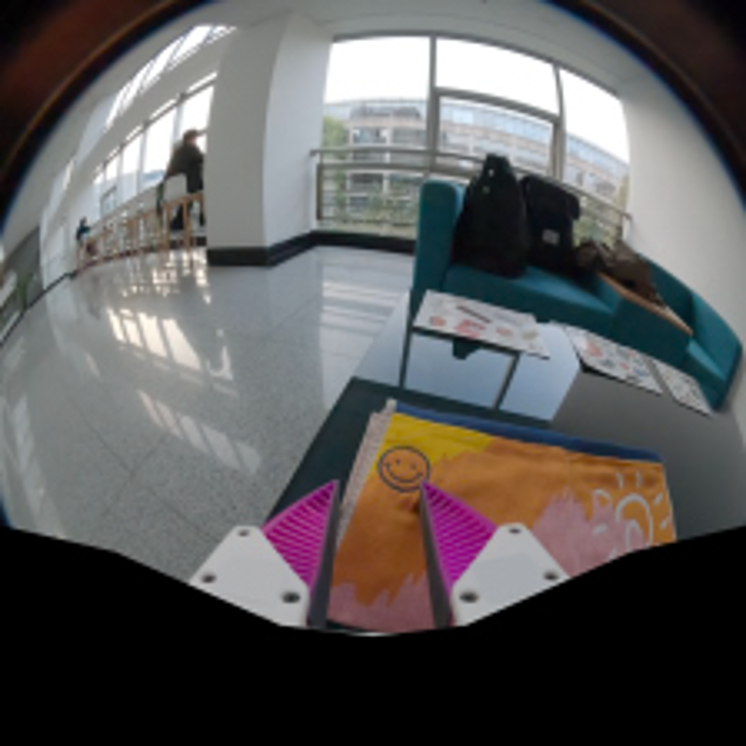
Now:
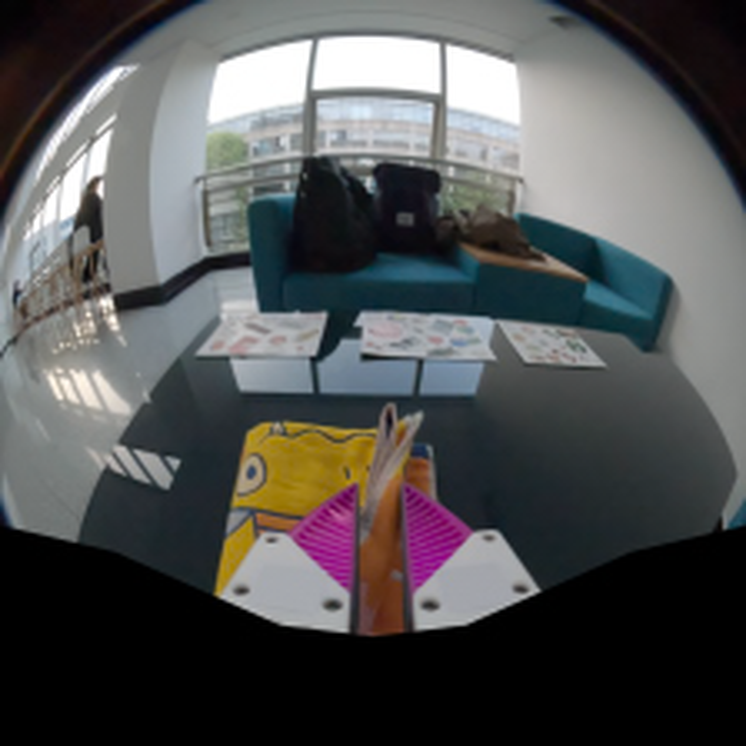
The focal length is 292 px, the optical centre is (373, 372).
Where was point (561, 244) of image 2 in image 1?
[670, 293]
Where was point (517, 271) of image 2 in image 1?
[648, 313]
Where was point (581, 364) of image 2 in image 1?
[698, 409]
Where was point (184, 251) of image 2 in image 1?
[294, 220]
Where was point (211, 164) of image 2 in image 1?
[328, 140]
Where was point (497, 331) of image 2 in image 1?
[654, 368]
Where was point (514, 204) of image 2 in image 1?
[620, 239]
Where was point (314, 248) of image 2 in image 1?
[485, 245]
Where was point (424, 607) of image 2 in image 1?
on the gripper
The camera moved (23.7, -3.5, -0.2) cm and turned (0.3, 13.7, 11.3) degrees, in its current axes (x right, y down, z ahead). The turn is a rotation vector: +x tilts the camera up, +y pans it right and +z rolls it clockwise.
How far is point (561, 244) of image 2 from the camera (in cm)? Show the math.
Match in image 1: (670, 293)
Lens distortion: too large to triangulate
Estimated depth: about 124.8 cm
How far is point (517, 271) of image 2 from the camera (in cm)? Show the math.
Match in image 1: (648, 313)
Lens distortion: too large to triangulate
Estimated depth: about 79.1 cm
